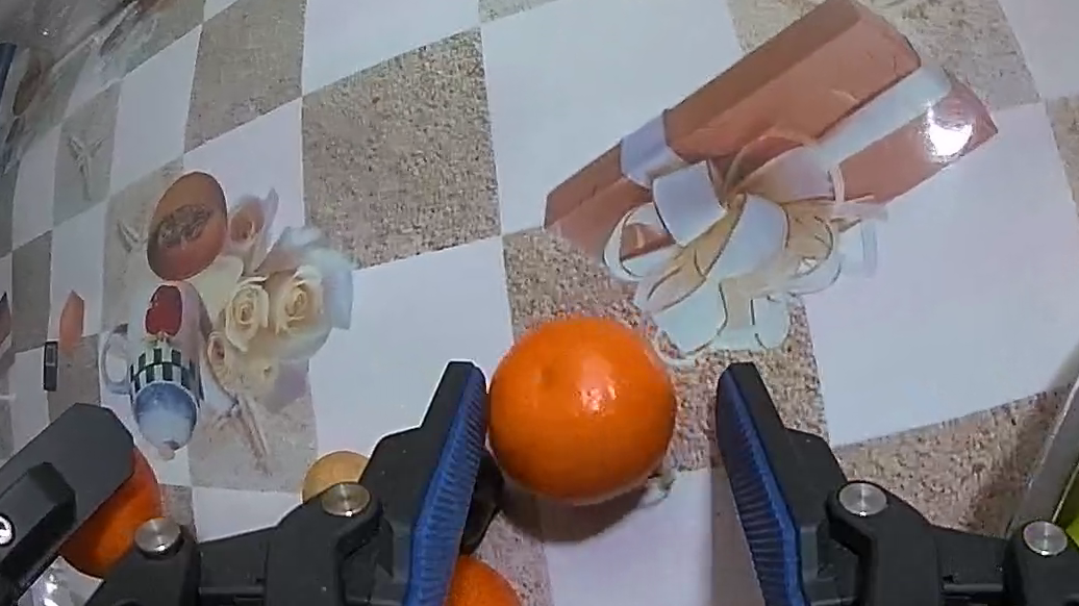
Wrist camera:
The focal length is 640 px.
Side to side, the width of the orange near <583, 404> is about 35 mm.
